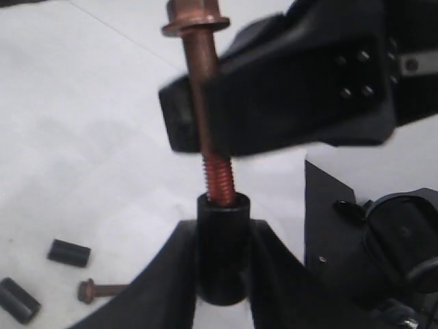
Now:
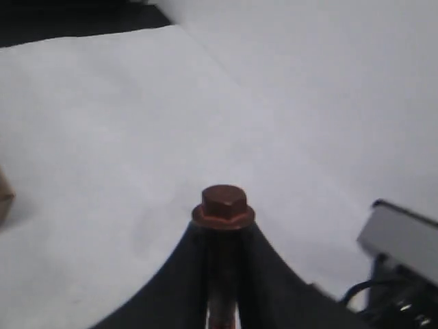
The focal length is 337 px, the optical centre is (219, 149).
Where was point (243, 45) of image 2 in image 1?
[130, 9]
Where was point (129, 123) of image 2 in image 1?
[17, 86]
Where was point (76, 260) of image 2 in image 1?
out of view
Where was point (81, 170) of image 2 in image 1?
out of view
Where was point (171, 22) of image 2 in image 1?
out of view
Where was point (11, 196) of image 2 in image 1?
out of view
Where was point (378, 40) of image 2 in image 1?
out of view
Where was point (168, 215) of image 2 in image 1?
[73, 161]
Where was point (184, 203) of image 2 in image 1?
[89, 151]
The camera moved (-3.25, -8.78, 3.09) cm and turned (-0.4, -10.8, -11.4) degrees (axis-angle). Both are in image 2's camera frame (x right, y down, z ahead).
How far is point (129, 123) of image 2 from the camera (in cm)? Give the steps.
Match in image 1: (17, 86)
Lens distortion: small
With the camera's turn undone = (17, 86) rotated by (0.4, 10.8, 11.4) degrees = (110, 59)
Disparity in y = 59 − 123 = -64 px
Pixels from centre = 59 − 149 = -90 px
Depth = (focal length × move down − pixels from centre × move ahead) ÷ disparity = (337 × (-8.78) − (-90) × 3.09) ÷ (-64) = (-2958.86 − (-278.1)) ÷ (-64) = -2680.76 ÷ (-64) = 41.9 cm
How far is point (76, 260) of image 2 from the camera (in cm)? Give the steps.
Match in image 1: out of view, so can't triangulate
Estimated depth ≈ 30.0 cm
